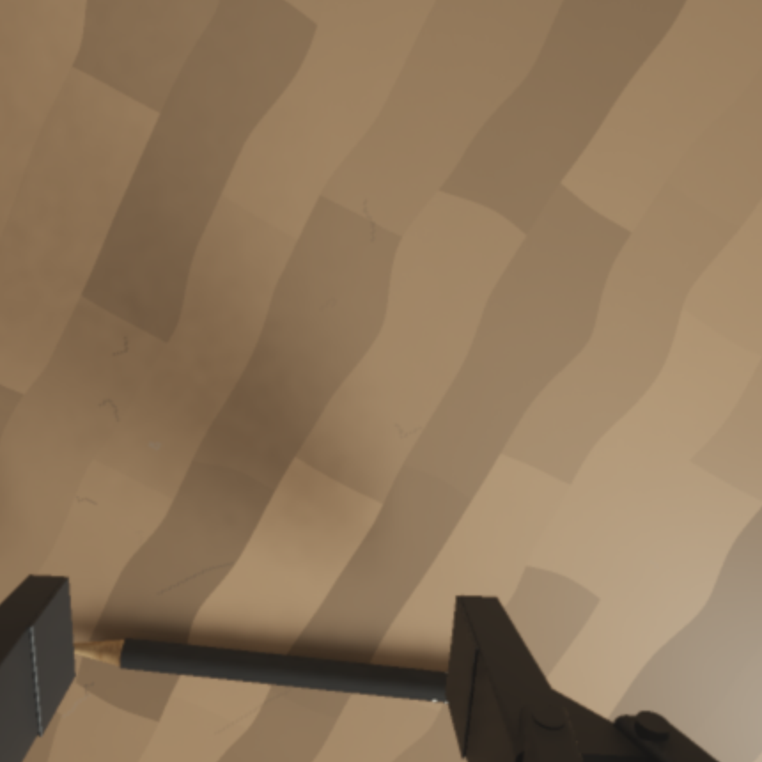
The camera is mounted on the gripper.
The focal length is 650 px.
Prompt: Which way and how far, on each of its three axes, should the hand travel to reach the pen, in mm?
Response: right: 1, down: 20 and forward: 16

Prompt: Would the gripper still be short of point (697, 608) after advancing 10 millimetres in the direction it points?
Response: Yes

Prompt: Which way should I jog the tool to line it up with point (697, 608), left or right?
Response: right

